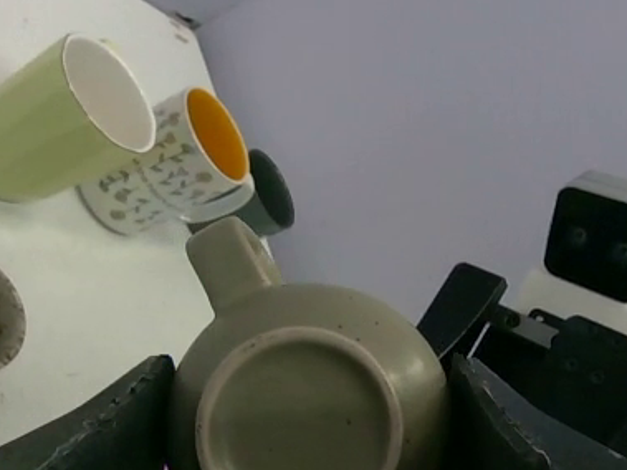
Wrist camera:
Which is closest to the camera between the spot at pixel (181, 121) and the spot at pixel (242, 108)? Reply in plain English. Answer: From the camera's viewpoint, the closer of the spot at pixel (181, 121) and the spot at pixel (242, 108) is the spot at pixel (181, 121).
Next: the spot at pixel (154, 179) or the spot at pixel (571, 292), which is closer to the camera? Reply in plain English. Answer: In this photo, of the spot at pixel (154, 179) and the spot at pixel (571, 292), the one closer to the camera is the spot at pixel (571, 292).
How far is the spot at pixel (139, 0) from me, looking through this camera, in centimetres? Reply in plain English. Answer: The estimated depth of the spot at pixel (139, 0) from the camera is 79.2 cm.
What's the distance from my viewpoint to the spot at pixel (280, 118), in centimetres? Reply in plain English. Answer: The z-distance from the camera to the spot at pixel (280, 118) is 90.6 cm.
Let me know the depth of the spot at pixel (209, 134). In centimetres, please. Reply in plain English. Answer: The spot at pixel (209, 134) has a depth from the camera of 57.0 cm.
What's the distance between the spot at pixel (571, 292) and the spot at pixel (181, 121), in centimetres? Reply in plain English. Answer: Going straight from the spot at pixel (571, 292) to the spot at pixel (181, 121) covers 33.6 cm.
